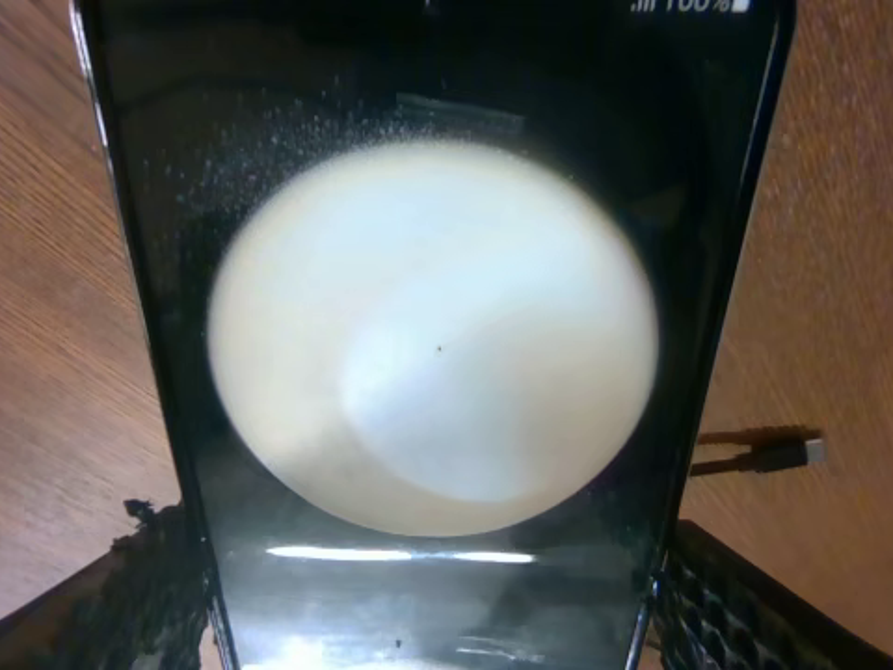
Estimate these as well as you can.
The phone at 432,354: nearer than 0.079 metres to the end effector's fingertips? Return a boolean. true
